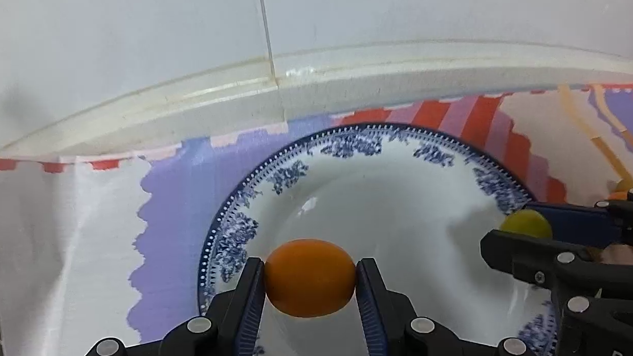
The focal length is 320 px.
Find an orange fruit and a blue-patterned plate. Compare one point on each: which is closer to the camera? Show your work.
Orange fruit: pixel (311, 285), depth ≈ 10.8 cm
Blue-patterned plate: pixel (416, 198), depth ≈ 19.7 cm
Compare the depths: 10.8 < 19.7
Answer: orange fruit
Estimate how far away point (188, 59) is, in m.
0.204
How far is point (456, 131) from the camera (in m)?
0.239
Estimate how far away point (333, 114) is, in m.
0.246
